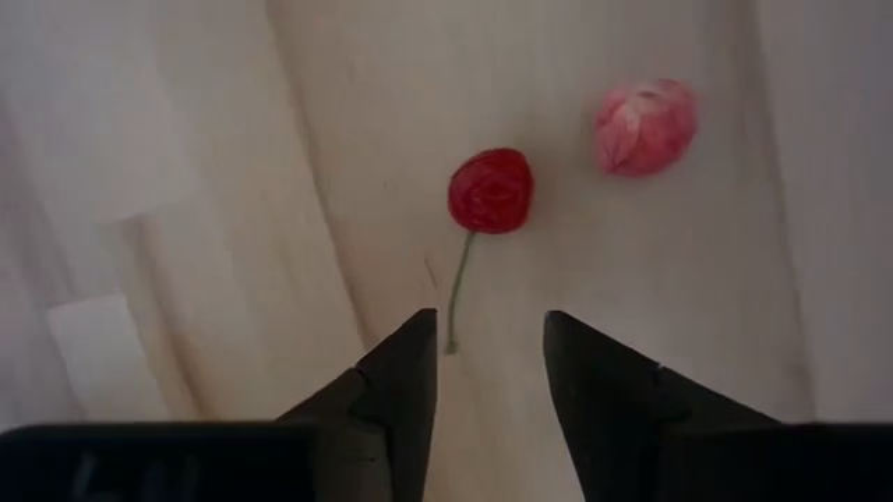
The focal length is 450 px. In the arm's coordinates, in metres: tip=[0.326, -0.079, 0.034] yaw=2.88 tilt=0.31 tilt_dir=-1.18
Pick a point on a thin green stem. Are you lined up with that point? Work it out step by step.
Thin green stem: pixel (454, 290)
Going straight down, the gripper lands at: (504, 300)
Gap right in the image ≈ -0.017 m
Gap up in the image ≈ 0.003 m
Image right, in the arm's axes = (cos(yaw), sin(yaw)) = (cos(2.88), sin(2.88)) = (-0.966, 0.259)
Image up, in the arm's axes = (-sin(yaw), cos(yaw)) = (-0.259, -0.966)
Move = gap right · image right + gap up · image up = -0.017 · (-0.966, 0.259) + 0.003 · (-0.259, -0.966) = (0.016, -0.007) m
Goal = tip + move = (0.326, -0.079) + (0.016, -0.007) = (0.342, -0.086) m
Length of the move = √(0.016² + (-0.007)²) = 0.017 m
Lined up (within 0.02 m)? 0.017 < 0.02, so yes
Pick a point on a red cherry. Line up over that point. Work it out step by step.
Red cherry: pixel (490, 191)
Going straight down, the gripper lands at: (504, 300)
Gap right in the image ≈ -0.003 m
Gap up in the image ≈ 0.034 m
Image right, in the arm's axes = (cos(yaw), sin(yaw)) = (cos(2.88), sin(2.88)) = (-0.966, 0.259)
Image up, in the arm's axes = (-sin(yaw), cos(yaw)) = (-0.259, -0.966)
Move = gap right · image right + gap up · image up = -0.003 · (-0.966, 0.259) + 0.034 · (-0.259, -0.966) = (-0.006, -0.034) m
Goal = tip + move = (0.326, -0.079) + (-0.006, -0.034) = (0.320, -0.113) m
Length of the move = √((-0.006)² + (-0.034)²) = 0.035 m
Lined up to begin with (within 0.02 m)? 0.035 ≥ 0.02, so no
